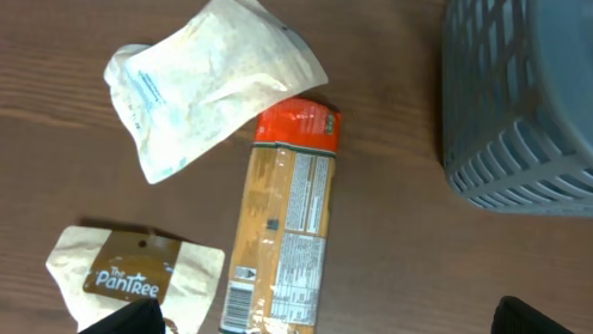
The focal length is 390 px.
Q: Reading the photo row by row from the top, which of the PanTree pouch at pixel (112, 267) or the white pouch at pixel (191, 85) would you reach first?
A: the white pouch
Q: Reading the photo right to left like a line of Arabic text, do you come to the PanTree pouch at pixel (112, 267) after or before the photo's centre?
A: after
